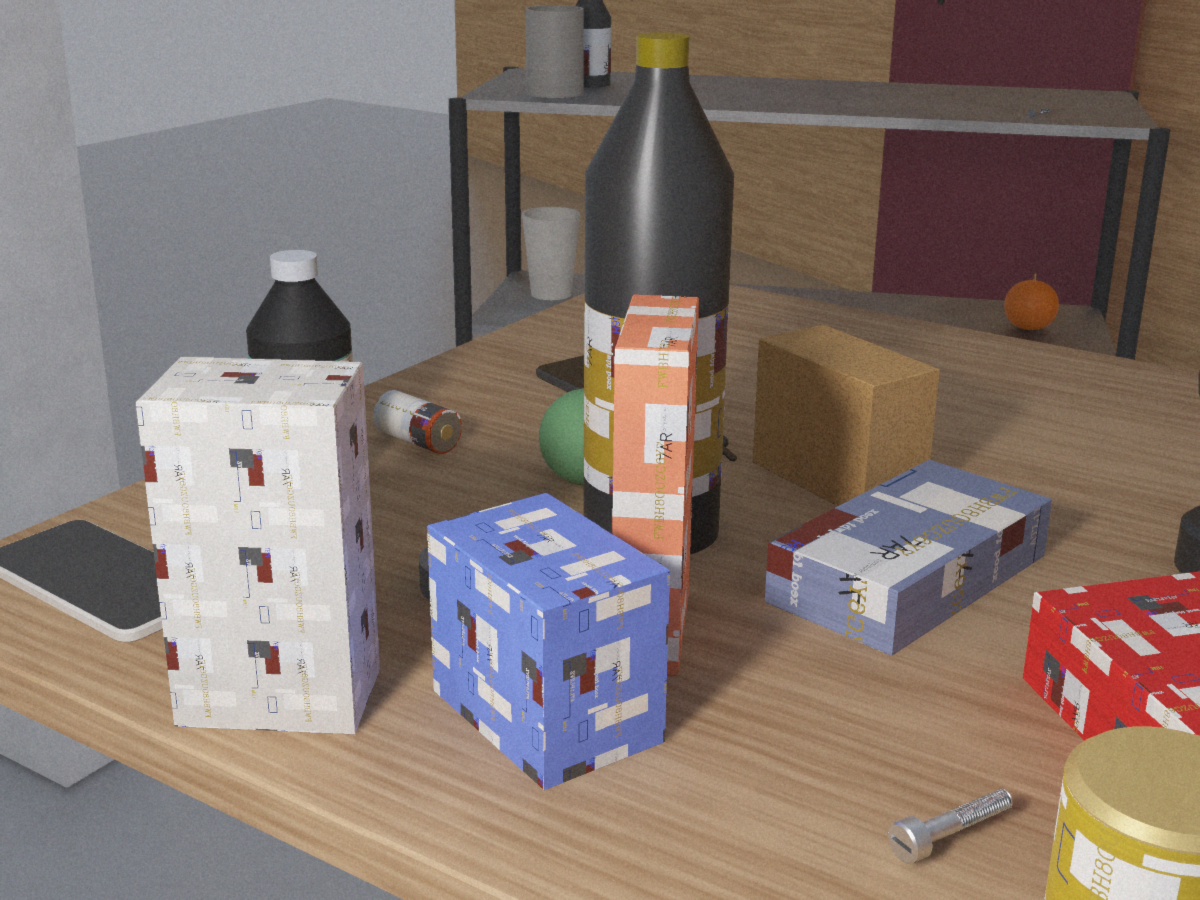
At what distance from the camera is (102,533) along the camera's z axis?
0.936 meters

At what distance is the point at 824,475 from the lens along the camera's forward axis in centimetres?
100.6

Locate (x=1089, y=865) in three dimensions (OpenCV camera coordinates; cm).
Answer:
(17.2, 14.6, 52.3)

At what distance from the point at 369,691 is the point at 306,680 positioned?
0.166 feet

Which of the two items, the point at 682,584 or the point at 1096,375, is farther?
the point at 1096,375

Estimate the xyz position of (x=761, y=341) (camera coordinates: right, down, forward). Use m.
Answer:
(0.112, -0.075, 1.032)

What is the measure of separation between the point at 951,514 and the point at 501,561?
319 millimetres

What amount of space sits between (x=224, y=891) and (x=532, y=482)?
963mm

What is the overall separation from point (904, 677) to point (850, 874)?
17.3 cm

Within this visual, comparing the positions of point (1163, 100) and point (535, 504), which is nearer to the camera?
point (535, 504)

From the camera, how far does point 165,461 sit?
2.275ft

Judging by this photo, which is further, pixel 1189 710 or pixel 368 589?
pixel 368 589

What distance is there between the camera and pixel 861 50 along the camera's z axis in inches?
151.38

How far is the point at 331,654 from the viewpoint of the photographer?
2.388 ft

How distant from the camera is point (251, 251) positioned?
4386 millimetres

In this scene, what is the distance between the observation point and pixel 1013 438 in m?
1.117

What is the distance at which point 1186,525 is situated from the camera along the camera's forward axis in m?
0.904
